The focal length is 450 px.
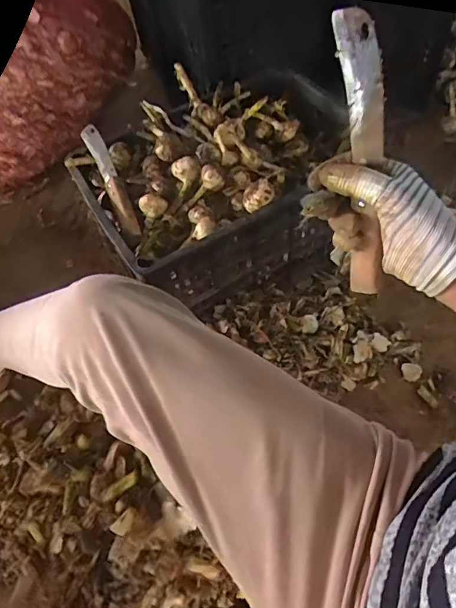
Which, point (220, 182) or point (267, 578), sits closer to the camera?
point (267, 578)

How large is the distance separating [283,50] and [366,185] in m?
0.490

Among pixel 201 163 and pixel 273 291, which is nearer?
pixel 201 163

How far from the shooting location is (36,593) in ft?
2.026

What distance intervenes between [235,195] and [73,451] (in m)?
0.446

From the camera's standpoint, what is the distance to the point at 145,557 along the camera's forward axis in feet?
1.882

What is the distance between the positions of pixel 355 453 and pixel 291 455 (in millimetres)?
63

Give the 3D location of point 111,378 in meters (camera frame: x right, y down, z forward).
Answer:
(-0.106, 0.068, 0.414)

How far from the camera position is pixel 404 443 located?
0.416m

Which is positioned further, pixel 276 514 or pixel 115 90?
pixel 115 90

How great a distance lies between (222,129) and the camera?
68.2 cm

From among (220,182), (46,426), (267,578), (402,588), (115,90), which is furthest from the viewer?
(115,90)

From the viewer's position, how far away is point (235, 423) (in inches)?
14.92

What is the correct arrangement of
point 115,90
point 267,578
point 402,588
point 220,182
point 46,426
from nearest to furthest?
point 402,588, point 267,578, point 220,182, point 46,426, point 115,90

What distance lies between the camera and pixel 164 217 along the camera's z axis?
2.154 ft

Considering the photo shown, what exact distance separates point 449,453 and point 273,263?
0.441 m

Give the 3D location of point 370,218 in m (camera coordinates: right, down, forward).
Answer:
(0.120, -0.072, 0.378)

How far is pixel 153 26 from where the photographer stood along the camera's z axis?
41.93 inches

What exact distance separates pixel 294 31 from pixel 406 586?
2.279 ft

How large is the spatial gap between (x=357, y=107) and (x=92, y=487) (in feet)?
1.852

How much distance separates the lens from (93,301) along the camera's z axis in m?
0.415

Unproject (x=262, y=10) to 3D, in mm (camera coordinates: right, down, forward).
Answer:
(54, -467, 716)

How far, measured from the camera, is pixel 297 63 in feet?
2.318
